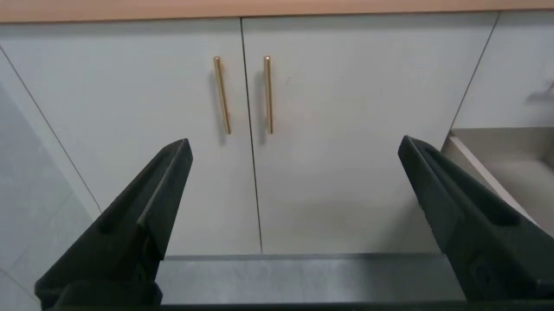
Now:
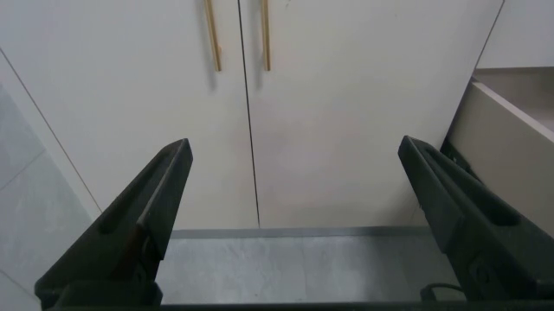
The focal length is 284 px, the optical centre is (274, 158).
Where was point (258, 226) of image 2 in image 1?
[260, 252]
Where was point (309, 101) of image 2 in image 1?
[307, 153]
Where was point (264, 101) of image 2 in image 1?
[267, 153]
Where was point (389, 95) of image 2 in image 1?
[377, 148]
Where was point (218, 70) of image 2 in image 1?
[228, 133]
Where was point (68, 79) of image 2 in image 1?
[97, 137]
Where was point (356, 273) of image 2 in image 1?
[350, 294]
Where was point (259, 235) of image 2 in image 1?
[261, 257]
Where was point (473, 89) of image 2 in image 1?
[449, 143]
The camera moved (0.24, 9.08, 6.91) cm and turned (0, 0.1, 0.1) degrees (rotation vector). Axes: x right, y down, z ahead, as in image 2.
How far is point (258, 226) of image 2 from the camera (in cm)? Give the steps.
Same point in image 1: (260, 252)
Lens distortion: small
Without the rotation = (260, 252) rotated by (0, -0.1, -0.1) degrees = (260, 252)
Parallax in y = 252 − 226 = 26 px
Pixels from centre = 252 − 158 = 94 px
Depth = (focal length × move down − pixels from centre × move ahead) ÷ parallax = (284 × 9.08 − 94 × 6.91) ÷ 26 = (2578.72 − 649.54) ÷ 26 = 1929.18 ÷ 26 = 74.2 cm
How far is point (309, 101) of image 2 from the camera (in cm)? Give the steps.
Same point in image 1: (307, 153)
Lens distortion: small
Without the rotation = (307, 153) rotated by (0, -0.1, -0.1) degrees = (306, 153)
Parallax in y = 153 − 101 = 52 px
Pixels from centre = 153 − 158 = -5 px
Depth = (focal length × move down − pixels from centre × move ahead) ÷ parallax = (284 × 9.08 − (-5) × 6.91) ÷ 52 = (2578.72 − (-34.55)) ÷ 52 = 2613.27 ÷ 52 = 50.3 cm
